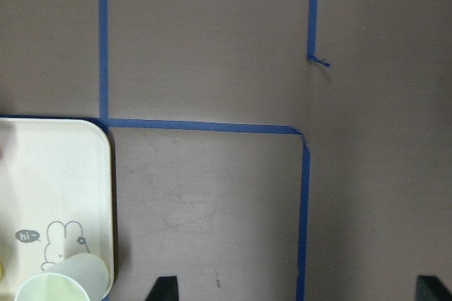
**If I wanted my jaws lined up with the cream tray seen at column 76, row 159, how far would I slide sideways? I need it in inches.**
9.0 in left

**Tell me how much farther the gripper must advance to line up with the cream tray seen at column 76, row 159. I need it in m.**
0.272 m

